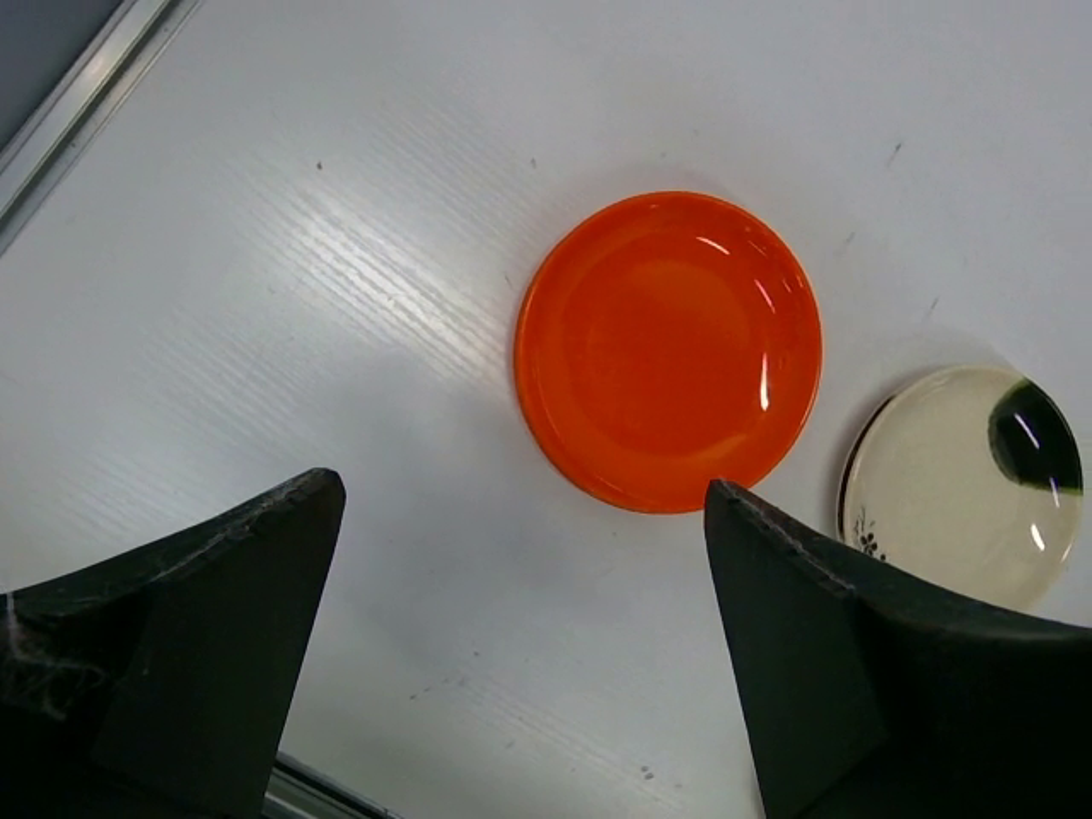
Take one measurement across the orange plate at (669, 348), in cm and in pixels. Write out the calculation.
Actual span ≈ 15.4 cm
Opposite edges: (524, 416), (810, 286)
Span in pixels = √((810 − 524)² + (416 − 286)²) = 314 px
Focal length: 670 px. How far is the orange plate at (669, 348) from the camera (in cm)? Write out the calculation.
Distance from the camera = focal length × actual span / span in pixels = 670 × 15.4 / 314 = 32.9 cm
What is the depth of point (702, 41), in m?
0.328
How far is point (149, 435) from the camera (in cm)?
29.1
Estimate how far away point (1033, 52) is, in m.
0.367
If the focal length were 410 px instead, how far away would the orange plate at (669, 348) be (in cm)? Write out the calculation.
Distance from the camera = focal length × actual span / span in pixels = 410 × 15.4 / 314 = 20.1 cm
